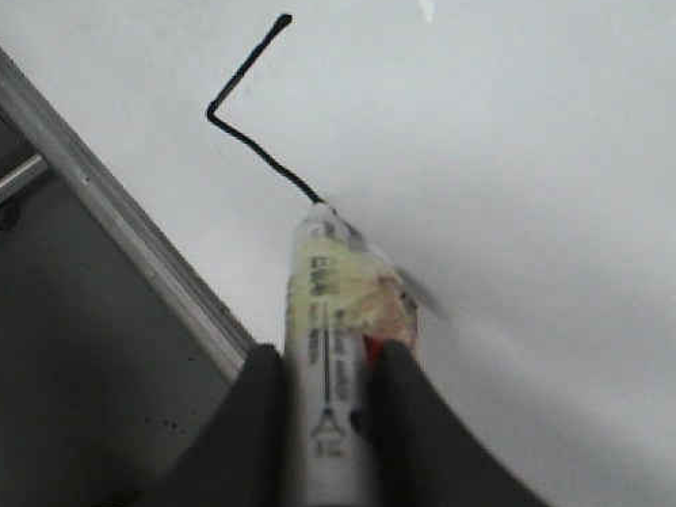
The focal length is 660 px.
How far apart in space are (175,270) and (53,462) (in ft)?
3.597

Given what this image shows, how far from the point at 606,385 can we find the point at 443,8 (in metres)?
0.101

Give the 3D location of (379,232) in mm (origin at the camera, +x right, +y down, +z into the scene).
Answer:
(12, -6, 193)

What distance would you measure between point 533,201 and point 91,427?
119.1 cm

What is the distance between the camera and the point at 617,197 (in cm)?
15.1

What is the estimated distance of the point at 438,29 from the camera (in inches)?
6.66

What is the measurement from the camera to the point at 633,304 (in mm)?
154

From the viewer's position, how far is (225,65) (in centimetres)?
21.6

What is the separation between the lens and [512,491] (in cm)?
7.4

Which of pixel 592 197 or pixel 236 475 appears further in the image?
pixel 592 197

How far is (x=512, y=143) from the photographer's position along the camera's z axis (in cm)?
16.3

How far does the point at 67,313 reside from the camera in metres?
1.284

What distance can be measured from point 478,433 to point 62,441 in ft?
3.857

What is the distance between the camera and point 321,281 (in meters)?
0.128

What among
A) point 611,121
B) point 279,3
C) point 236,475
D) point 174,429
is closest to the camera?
point 236,475

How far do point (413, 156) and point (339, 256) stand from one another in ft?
0.186

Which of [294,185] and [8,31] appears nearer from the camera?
[294,185]

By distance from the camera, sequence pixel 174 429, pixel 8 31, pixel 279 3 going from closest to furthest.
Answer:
pixel 279 3, pixel 8 31, pixel 174 429

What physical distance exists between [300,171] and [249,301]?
0.051 m

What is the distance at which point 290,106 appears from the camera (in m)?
0.203

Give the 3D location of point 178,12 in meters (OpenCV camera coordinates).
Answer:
(-0.055, -0.082, 0.224)

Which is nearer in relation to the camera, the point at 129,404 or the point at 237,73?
the point at 237,73

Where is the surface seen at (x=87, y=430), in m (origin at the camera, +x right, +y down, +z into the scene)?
(-0.445, 0.312, 1.203)
